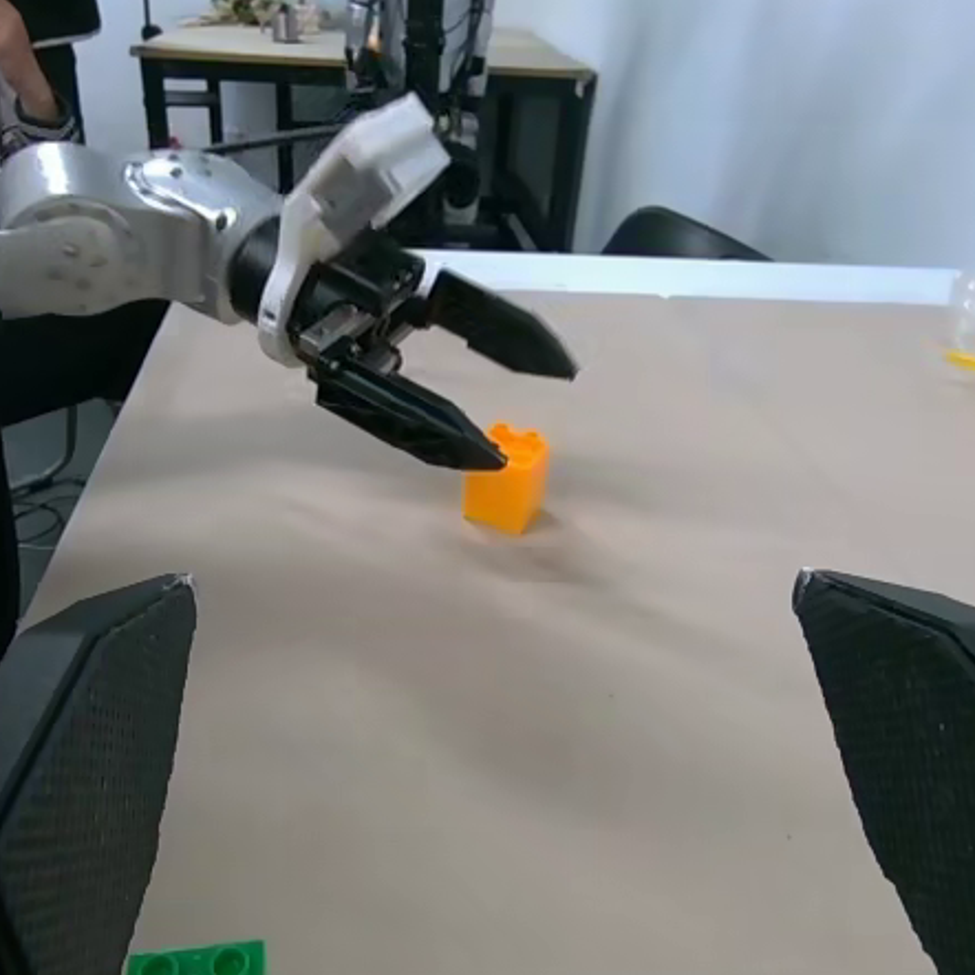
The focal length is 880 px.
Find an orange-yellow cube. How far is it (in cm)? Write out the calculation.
Pixel: (501, 499)
Opposite edges: (494, 526), (518, 430)
Apparent size = sqrt((518 - 494)**2 + (526 - 430)**2) = 99 px
Physical size ~ 4.6 cm
Distance = focal length * physical size / apparent size = 880 * 4.6 / 99 = 40.9 cm
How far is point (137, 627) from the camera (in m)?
0.081
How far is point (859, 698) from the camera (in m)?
0.088
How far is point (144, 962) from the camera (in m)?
0.195
